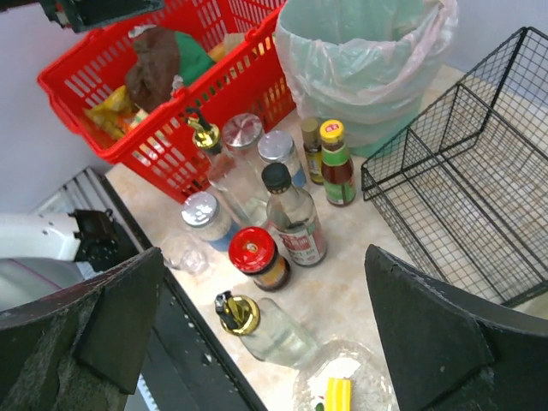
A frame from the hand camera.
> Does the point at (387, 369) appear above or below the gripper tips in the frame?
below
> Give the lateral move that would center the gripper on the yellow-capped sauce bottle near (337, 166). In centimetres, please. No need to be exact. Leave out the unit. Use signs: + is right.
10
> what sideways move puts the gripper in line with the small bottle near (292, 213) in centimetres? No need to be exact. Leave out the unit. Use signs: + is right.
3
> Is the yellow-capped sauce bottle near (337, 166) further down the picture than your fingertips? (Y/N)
N
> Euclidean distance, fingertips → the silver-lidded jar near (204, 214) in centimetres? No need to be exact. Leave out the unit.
36
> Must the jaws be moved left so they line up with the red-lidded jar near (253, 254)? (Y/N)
Y
